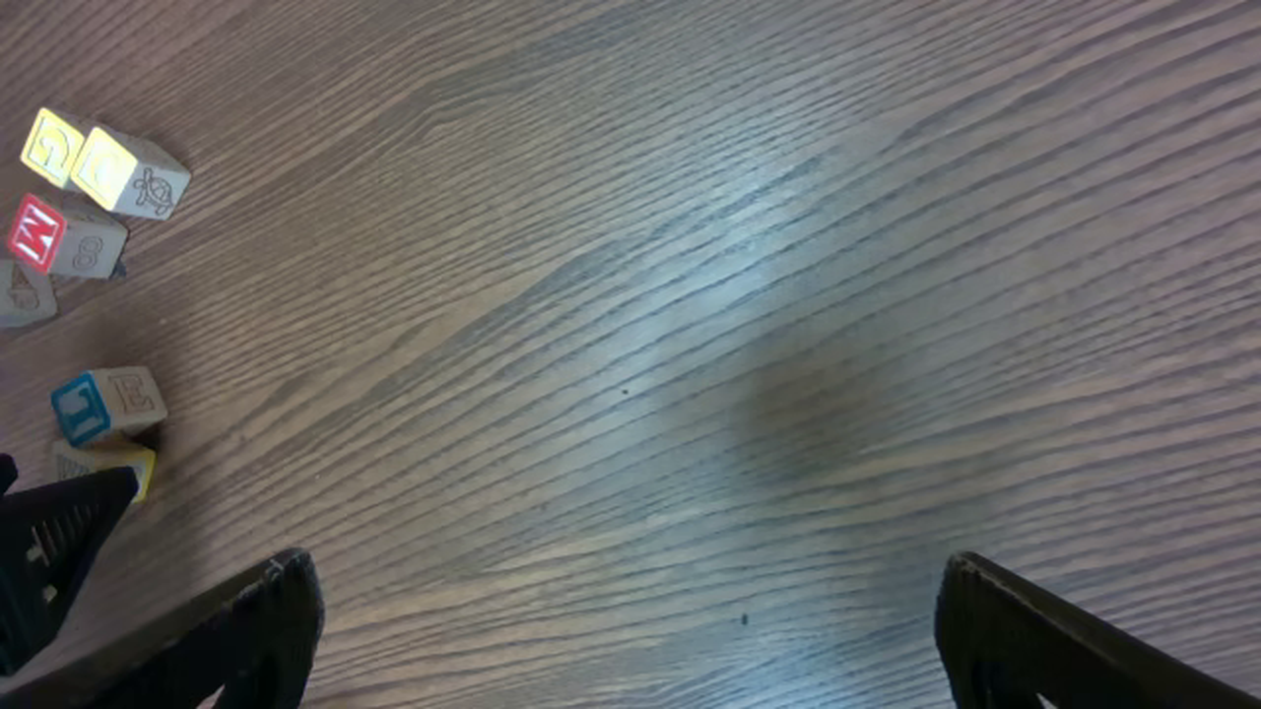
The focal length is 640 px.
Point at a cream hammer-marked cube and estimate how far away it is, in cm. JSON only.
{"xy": [115, 453], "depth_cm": 31.8}
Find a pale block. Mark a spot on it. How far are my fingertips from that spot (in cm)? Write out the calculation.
Where the fingertips would meet: pixel (623, 586), depth ≈ 9.5 cm
Pale block: pixel (67, 239), depth ≈ 30.9 cm
Forward = object depth - fingertip depth = 30.9 - 9.5 = 21.4 cm
Right of the fingertips ≈ -27.1 cm
Down from the fingertips ≈ -9.0 cm
Total distance = √(forward² + right² + down²) = √(21.4² + (-27.1)² + (-9.0)²) = 35.7 cm
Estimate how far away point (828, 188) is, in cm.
25.7
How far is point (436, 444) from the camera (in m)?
0.302
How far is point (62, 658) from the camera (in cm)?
36.1
